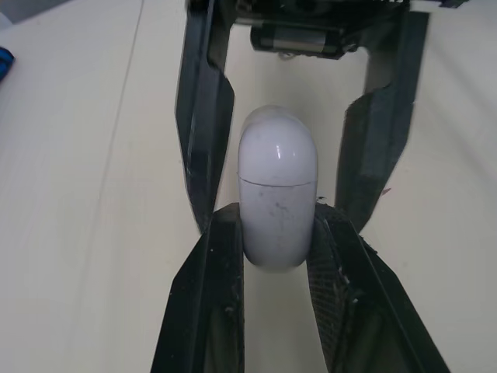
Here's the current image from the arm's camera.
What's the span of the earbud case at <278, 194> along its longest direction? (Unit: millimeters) 46
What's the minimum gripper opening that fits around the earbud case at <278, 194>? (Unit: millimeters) 20
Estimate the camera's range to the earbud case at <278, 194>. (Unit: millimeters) 74
